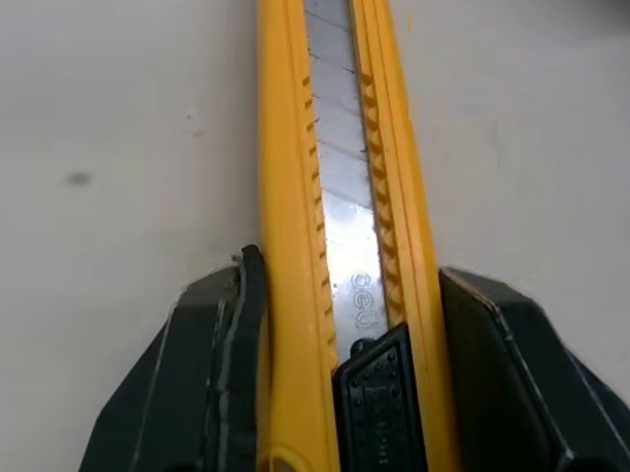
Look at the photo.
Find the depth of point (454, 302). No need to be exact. 8 centimetres.
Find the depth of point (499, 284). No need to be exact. 8 centimetres.
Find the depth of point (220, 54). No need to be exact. 13 centimetres.
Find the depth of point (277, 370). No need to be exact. 8 centimetres.
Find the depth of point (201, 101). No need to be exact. 12 centimetres.
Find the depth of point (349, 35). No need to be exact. 12 centimetres.
